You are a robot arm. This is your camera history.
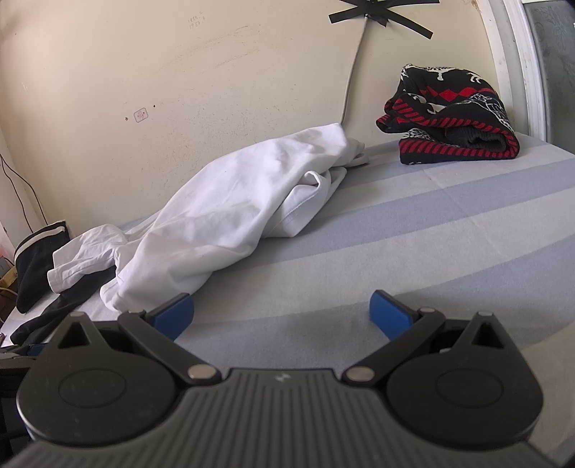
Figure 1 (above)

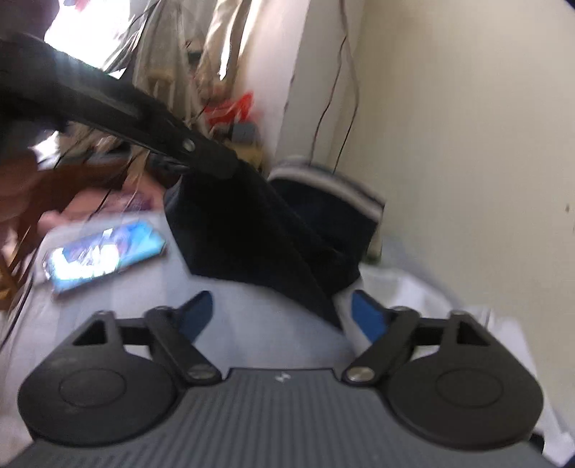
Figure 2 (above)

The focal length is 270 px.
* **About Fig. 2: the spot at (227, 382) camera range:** 55 millimetres
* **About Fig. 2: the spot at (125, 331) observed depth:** 77 millimetres
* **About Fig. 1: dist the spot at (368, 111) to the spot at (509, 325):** 422 millimetres
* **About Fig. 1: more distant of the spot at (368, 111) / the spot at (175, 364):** the spot at (368, 111)
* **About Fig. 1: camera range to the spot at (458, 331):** 78 millimetres
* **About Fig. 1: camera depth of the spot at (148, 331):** 75 millimetres
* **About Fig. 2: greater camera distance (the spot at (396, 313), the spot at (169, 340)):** the spot at (396, 313)
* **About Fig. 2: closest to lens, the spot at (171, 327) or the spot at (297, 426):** the spot at (297, 426)
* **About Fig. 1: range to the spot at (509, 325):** 110 millimetres
